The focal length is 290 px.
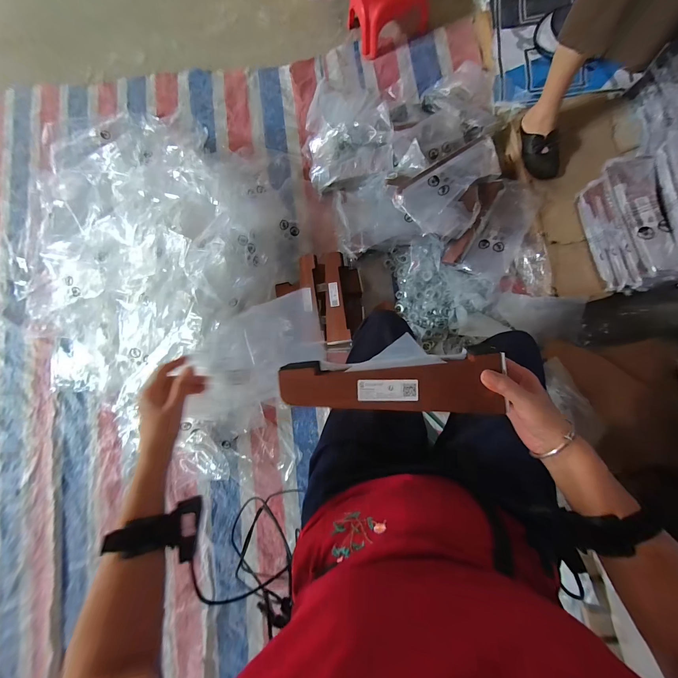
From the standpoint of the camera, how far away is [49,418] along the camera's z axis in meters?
1.110

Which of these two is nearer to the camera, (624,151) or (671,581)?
(671,581)

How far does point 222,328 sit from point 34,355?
87.6 centimetres

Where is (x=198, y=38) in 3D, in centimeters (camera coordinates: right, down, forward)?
(-59.4, -126.5, 122.8)

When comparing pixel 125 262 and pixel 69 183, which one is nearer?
pixel 125 262

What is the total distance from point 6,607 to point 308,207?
5.869 ft

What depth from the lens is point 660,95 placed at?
771 millimetres

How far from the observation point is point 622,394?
2.540 ft

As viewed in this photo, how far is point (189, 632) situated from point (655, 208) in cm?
177.6

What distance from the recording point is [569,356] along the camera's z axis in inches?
32.81

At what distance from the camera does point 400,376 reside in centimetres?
39.9

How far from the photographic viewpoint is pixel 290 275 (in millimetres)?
1069

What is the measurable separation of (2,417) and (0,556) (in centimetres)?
49.4

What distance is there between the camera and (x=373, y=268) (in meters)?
1.035

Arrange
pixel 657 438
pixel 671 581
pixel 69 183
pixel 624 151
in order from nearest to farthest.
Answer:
pixel 671 581
pixel 657 438
pixel 624 151
pixel 69 183

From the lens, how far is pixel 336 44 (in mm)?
1149

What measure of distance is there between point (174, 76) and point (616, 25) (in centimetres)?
149.1

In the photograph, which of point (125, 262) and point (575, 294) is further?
point (125, 262)

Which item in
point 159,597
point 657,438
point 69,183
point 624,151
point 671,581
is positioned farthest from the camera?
point 69,183

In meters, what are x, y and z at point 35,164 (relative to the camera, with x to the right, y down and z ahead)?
(-1.233, -0.708, 1.185)

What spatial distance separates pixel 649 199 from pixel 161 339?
53.96 inches

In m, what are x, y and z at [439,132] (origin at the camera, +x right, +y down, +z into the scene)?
(0.334, -0.687, 0.968)

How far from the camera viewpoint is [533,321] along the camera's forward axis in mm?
911
